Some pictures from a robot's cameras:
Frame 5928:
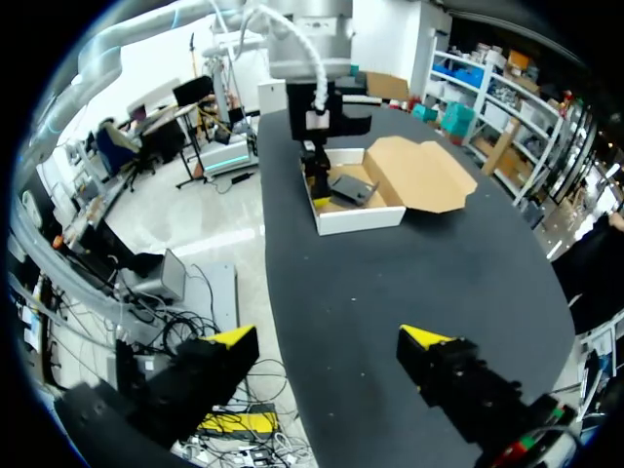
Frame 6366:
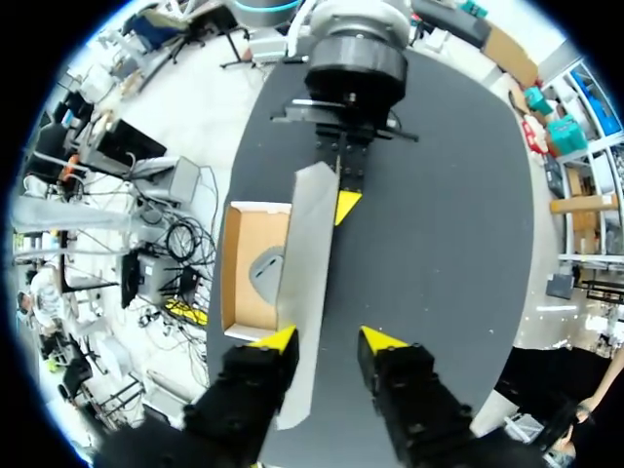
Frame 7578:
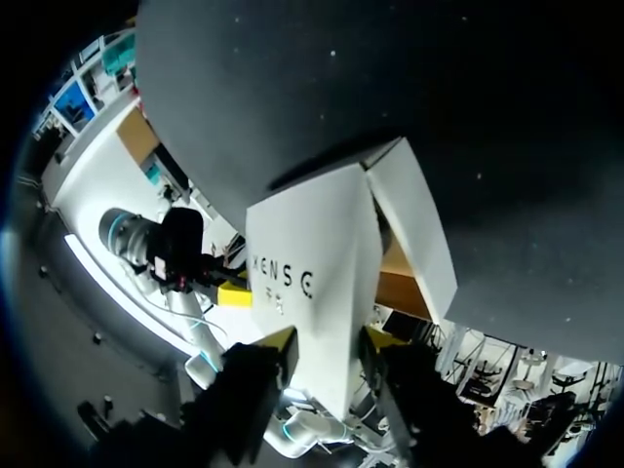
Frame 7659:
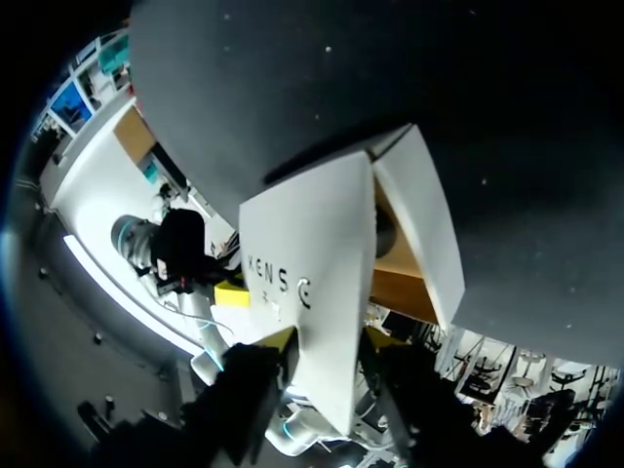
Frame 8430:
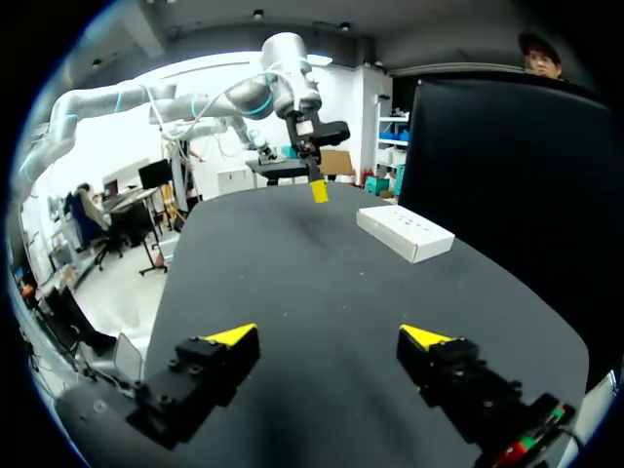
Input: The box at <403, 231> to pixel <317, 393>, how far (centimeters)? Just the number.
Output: 34.0
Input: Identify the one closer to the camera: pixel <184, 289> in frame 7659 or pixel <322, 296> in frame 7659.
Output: pixel <322, 296> in frame 7659
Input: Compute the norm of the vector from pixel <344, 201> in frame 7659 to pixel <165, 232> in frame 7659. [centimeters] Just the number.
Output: 26.0
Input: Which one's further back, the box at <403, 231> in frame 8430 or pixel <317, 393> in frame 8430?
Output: box at <403, 231> in frame 8430
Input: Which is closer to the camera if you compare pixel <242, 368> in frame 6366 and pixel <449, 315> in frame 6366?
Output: pixel <242, 368> in frame 6366
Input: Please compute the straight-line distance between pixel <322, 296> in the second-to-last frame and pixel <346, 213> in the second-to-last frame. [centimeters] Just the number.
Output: 4.6
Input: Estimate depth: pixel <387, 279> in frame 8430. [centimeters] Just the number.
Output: 33.3
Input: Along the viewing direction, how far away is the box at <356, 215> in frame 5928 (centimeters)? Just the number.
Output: 30.2
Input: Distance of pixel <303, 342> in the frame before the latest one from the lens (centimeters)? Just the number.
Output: 12.8
